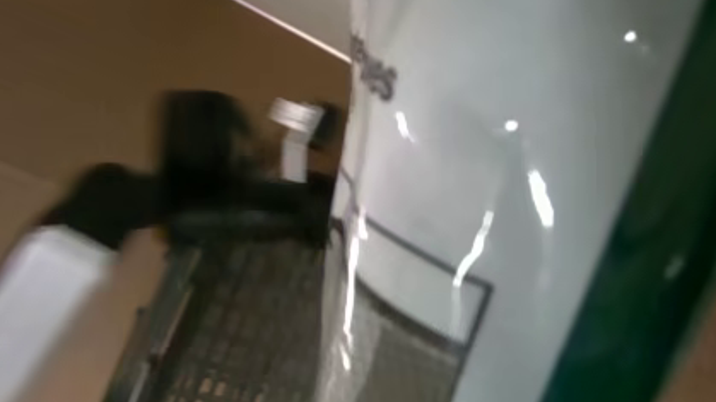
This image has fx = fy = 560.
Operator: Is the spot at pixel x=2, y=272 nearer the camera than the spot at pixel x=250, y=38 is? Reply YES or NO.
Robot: YES
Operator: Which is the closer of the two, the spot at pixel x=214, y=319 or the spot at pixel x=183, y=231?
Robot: the spot at pixel x=183, y=231
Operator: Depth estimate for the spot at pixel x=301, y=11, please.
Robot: 93.9cm
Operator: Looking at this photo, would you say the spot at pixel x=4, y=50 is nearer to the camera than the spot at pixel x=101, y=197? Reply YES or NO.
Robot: NO
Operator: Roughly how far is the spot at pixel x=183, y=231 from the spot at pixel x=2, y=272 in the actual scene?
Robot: 12.7cm
